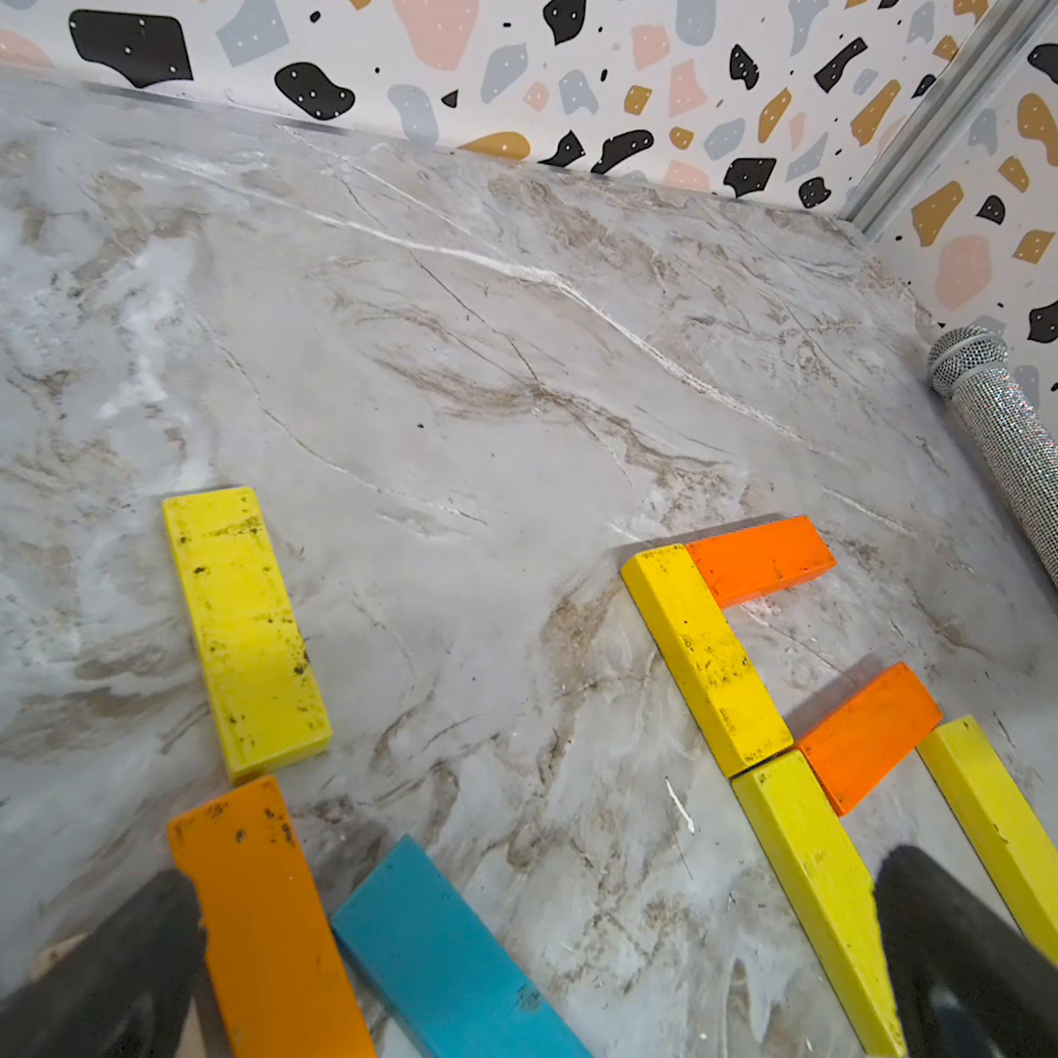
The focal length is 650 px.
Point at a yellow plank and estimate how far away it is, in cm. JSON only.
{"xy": [251, 649], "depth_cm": 19.9}
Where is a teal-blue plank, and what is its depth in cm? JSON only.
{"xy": [470, 1007], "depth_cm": 17.0}
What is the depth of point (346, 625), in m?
0.230
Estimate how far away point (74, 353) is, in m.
0.248
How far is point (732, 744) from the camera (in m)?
0.247
